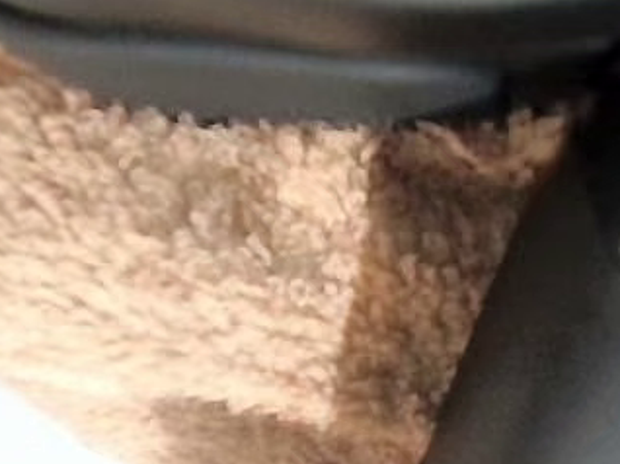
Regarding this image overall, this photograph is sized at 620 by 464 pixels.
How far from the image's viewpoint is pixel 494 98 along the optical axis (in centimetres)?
6.2

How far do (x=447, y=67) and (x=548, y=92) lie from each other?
0.011 meters

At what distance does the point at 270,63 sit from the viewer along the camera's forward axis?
0.064 meters

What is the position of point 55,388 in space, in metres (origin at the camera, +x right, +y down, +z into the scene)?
(-0.038, 0.024, 0.098)

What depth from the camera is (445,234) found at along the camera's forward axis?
0.074 m

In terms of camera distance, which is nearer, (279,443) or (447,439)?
(447,439)

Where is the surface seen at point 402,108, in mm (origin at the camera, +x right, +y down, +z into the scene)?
(10, -13, 65)

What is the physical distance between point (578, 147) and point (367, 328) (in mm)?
36

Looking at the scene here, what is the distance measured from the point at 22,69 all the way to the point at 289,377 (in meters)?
0.052

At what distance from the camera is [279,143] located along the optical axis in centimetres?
7.7

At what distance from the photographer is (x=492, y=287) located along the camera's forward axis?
0.064m

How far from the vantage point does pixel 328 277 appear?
3.13 inches

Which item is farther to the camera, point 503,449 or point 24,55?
point 24,55

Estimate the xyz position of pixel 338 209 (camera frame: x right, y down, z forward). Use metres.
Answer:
(0.004, -0.003, 0.078)

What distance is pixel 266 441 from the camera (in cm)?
9.0

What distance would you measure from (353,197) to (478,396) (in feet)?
0.100

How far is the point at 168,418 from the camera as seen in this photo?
0.096 m

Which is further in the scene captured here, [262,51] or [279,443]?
[279,443]

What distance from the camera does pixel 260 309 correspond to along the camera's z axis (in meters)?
0.082

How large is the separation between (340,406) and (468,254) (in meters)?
0.029
